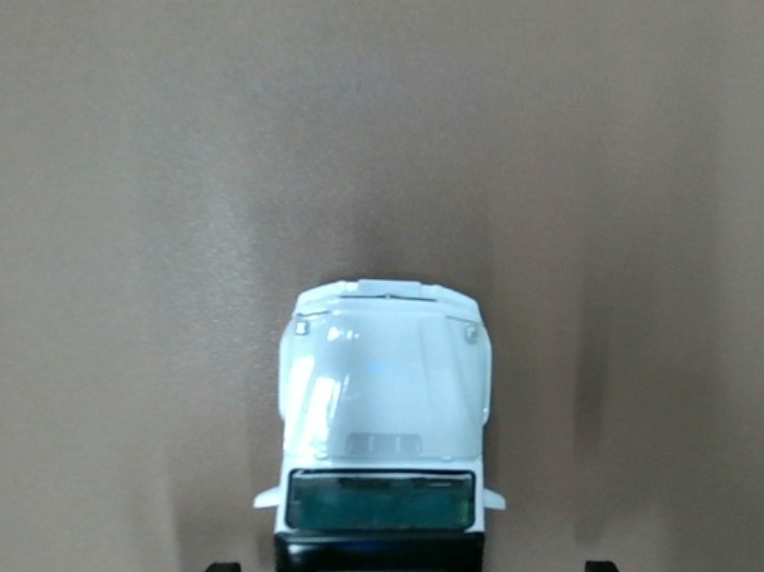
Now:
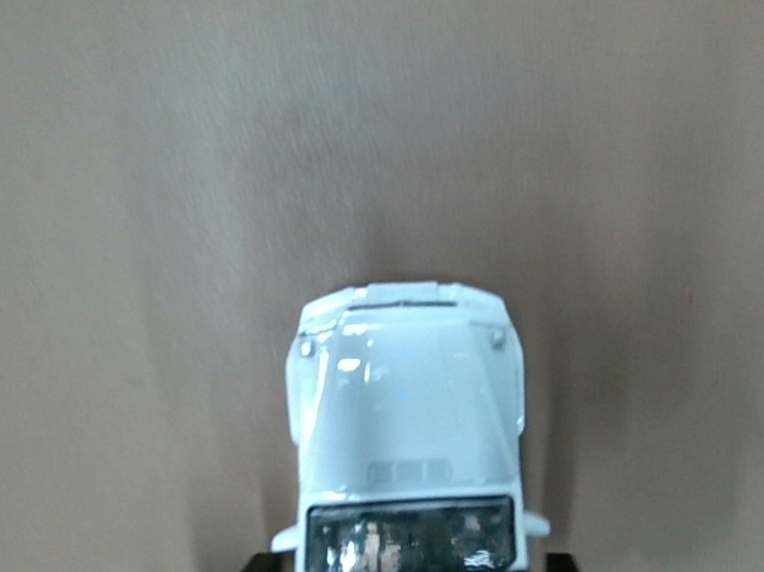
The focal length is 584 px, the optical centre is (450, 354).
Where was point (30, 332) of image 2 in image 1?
out of view
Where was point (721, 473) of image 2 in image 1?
out of view
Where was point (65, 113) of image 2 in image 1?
out of view
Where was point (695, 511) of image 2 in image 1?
out of view
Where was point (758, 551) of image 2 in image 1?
out of view
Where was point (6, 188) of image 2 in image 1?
out of view
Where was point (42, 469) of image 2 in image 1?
out of view
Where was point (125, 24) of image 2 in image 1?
out of view
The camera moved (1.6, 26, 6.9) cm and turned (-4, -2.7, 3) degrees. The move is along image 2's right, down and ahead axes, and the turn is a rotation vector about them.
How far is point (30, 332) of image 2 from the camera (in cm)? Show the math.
In image 1: out of view, so can't triangulate
Estimated depth ~ 14.1 cm
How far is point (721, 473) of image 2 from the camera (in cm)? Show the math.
In image 1: out of view, so can't triangulate
Estimated depth ~ 16.0 cm
